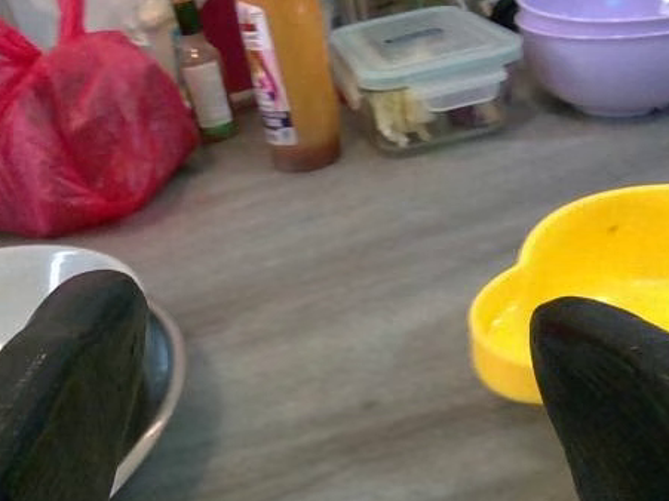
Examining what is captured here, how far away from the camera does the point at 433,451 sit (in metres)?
0.21

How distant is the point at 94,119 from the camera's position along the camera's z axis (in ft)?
1.27

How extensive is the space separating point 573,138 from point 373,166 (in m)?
0.13

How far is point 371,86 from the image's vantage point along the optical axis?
389 millimetres

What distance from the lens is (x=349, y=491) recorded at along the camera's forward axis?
20.4 centimetres

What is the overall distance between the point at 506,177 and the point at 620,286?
0.15 meters

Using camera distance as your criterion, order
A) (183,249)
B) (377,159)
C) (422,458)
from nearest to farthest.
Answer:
(422,458), (183,249), (377,159)

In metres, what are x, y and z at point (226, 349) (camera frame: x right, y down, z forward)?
(-0.051, 0.046, 0.277)

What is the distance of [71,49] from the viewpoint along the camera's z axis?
0.40 meters

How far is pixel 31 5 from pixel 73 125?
293mm

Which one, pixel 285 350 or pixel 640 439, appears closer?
pixel 640 439

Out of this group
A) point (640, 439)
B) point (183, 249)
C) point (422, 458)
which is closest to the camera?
point (640, 439)

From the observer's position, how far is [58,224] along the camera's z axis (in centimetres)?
38.9

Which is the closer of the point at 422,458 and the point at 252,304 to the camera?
the point at 422,458

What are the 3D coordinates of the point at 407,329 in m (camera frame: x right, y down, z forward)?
(0.032, 0.035, 0.269)

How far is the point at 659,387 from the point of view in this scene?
0.07m

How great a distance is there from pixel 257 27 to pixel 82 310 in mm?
332

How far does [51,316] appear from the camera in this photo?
3.03 inches

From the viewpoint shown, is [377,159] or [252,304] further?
[377,159]

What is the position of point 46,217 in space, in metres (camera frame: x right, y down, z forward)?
(-0.189, -0.022, 0.384)

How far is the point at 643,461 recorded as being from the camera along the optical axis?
71 millimetres
